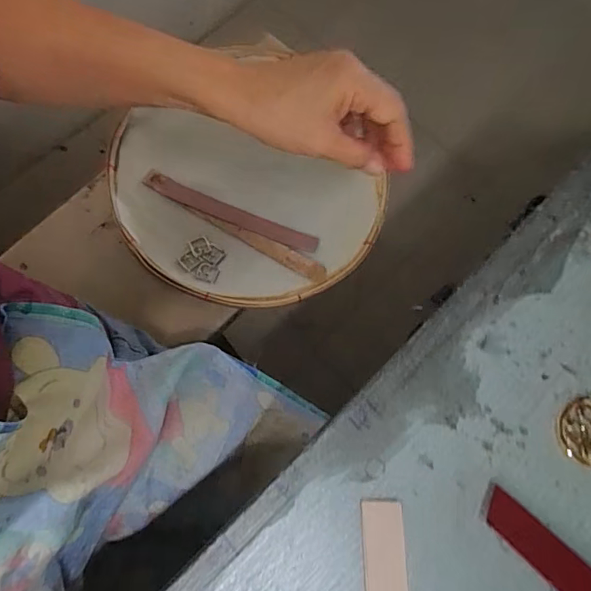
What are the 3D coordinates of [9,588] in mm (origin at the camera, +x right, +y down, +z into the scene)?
(-193, 197, 319)

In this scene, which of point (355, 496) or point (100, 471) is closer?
point (355, 496)

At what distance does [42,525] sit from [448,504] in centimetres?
26.4

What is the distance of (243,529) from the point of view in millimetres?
298

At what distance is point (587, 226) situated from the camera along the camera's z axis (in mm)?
384

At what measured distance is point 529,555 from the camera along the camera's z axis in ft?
0.968

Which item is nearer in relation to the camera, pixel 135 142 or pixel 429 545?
pixel 429 545

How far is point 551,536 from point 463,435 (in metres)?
0.075

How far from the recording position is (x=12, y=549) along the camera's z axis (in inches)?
12.15

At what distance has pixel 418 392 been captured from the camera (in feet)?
1.097

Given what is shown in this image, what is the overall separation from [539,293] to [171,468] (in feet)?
1.079

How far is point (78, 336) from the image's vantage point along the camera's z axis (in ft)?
1.175

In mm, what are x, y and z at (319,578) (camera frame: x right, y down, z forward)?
(14, 170, 294)

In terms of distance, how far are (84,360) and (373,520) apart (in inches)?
9.05

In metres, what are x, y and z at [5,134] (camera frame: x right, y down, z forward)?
(-0.548, -0.303, 0.925)

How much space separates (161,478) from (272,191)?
35.6 centimetres

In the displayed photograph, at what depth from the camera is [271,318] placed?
115.0 centimetres

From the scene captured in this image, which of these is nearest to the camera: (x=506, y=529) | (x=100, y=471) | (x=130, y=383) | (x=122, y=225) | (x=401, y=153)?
(x=506, y=529)

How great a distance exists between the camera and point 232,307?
1.868ft

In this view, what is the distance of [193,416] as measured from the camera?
441 millimetres

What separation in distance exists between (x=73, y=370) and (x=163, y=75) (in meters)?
0.210

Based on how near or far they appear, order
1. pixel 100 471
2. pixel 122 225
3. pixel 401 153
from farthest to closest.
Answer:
pixel 122 225, pixel 401 153, pixel 100 471

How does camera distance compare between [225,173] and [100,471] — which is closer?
[100,471]
